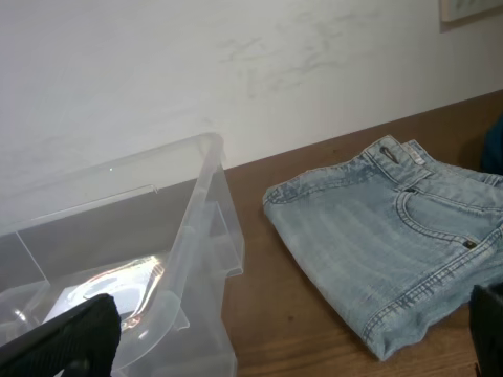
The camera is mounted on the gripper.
- the container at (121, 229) depth along approach from the gripper tips: 12 inches.
- the jeans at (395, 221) along-axis offset from fingertips: 9 inches.
- lateral correction for the jeans: Right.
- the container lateral side relative to the gripper: Left.
